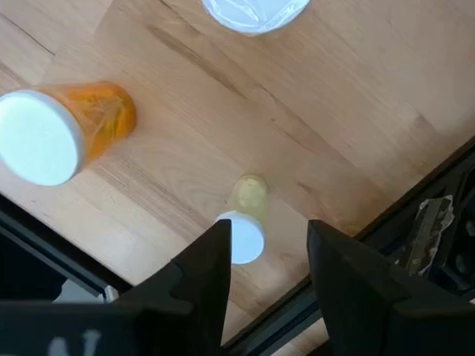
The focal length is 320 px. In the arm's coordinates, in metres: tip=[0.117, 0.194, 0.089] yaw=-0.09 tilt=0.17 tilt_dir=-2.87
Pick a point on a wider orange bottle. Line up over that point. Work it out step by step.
Wider orange bottle: at (55, 131)
Going straight down, the gripper lands at: (285, 143)
Gap right in the picture ≈ -0.096 m
Gap up in the picture ≈ 0.022 m
Picture right, in the arm's axes = (cos(yaw), sin(yaw)) = (cos(-0.09), sin(-0.09)) = (0.996, -0.090)
Picture up, in the arm's axes = (-sin(yaw), cos(yaw)) = (0.090, 0.996)
Move = gap right · picture right + gap up · picture up = -0.096 · (0.996, -0.090) + 0.022 · (0.090, 0.996) = (-0.094, 0.031) m
Goal = tip + move = (0.117, 0.194) + (-0.094, 0.031) = (0.023, 0.225) m
Length of the move = √((-0.094)² + 0.031²) = 0.099 m
Lined up before moving (within 0.02 m)? 0.099 ≥ 0.02, so no
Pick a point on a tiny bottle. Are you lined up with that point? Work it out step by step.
Tiny bottle: at (243, 228)
Going straight down, the gripper lands at: (285, 143)
Gap right in the picture ≈ -0.015 m
Gap up in the picture ≈ -0.022 m
Picture right, in the arm's axes = (cos(yaw), sin(yaw)) = (cos(-0.09), sin(-0.09)) = (0.996, -0.090)
Picture up, in the arm's axes = (-sin(yaw), cos(yaw)) = (0.090, 0.996)
Move = gap right · picture right + gap up · picture up = -0.015 · (0.996, -0.090) + (-0.022) · (0.090, 0.996) = (-0.017, -0.021) m
Goal = tip + move = (0.117, 0.194) + (-0.017, -0.021) = (0.100, 0.173) m
Length of the move = √((-0.017)² + (-0.021)²) = 0.027 m
Lined up (within 0.02 m)? 0.027 ≥ 0.02, so no
